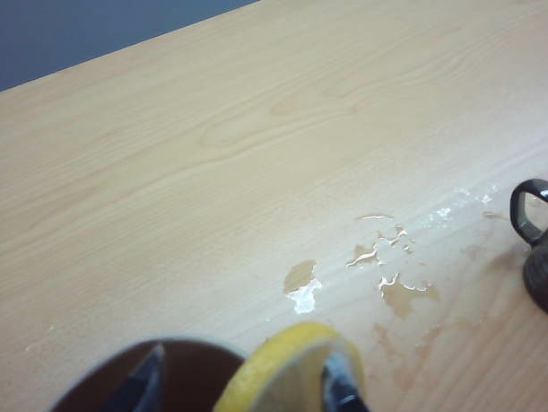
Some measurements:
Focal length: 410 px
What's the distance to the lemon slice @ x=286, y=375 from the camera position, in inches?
3.7 inches or so.
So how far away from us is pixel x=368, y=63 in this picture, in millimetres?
About 376 millimetres.
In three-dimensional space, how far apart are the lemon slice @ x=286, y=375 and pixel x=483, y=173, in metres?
They're about 0.237 metres apart.
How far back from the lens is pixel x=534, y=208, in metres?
I'd say 0.253 metres.
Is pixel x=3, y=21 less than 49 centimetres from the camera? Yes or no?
yes
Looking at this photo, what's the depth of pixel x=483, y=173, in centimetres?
It's 27.5 centimetres away.
